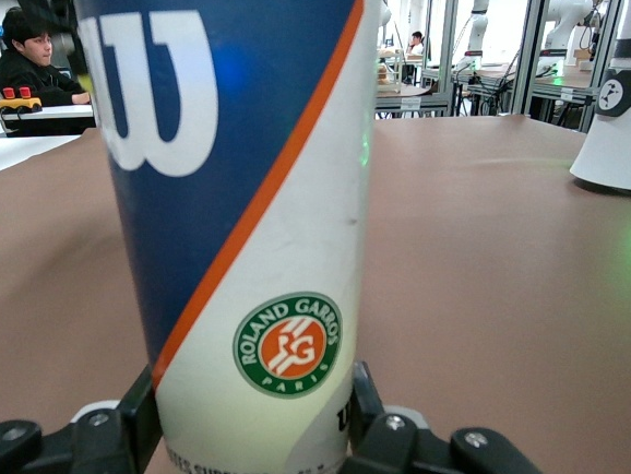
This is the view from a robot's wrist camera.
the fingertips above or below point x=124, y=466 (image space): above
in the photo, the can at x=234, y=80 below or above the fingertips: above
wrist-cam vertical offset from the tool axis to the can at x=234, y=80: 0.099 m up
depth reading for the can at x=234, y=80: 0.080 m
